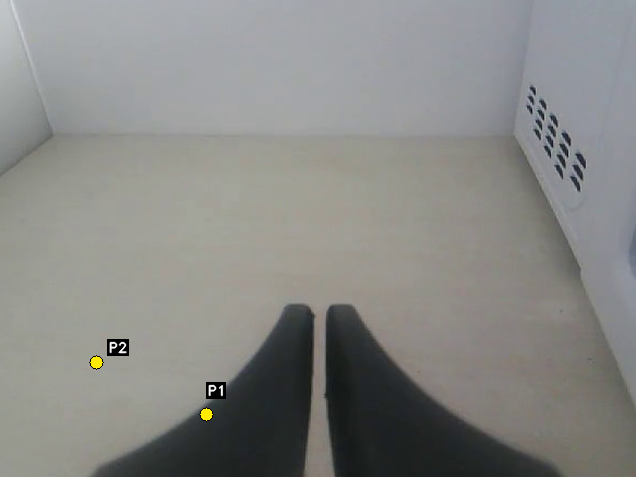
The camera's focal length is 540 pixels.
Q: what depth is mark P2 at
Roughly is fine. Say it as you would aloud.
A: Thirty-seven centimetres
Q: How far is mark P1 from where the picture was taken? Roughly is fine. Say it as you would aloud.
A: Seven centimetres
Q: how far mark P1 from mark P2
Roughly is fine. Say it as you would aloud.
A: Thirty-three centimetres
